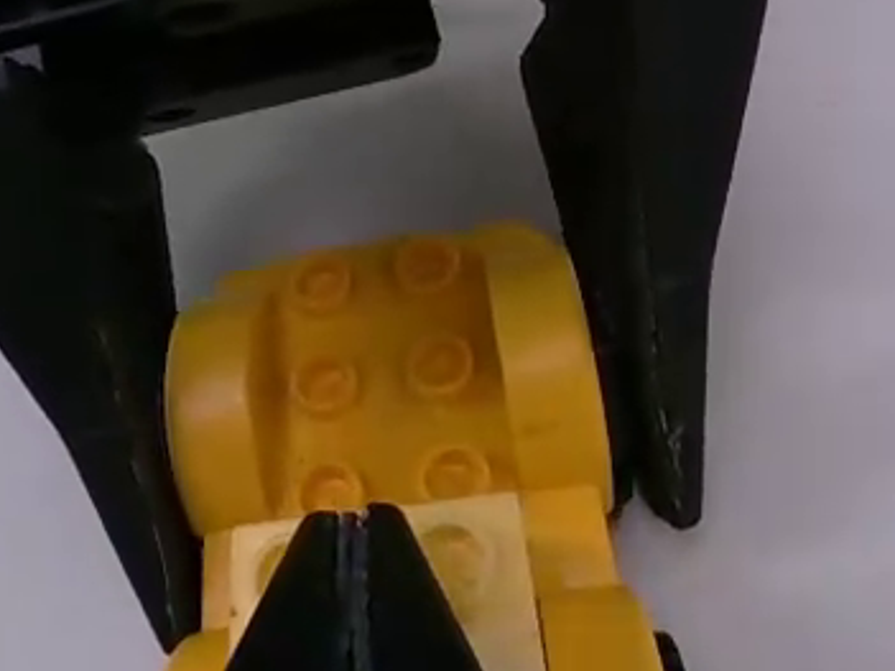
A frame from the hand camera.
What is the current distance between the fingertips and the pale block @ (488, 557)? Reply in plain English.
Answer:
Distance is 18 millimeters.
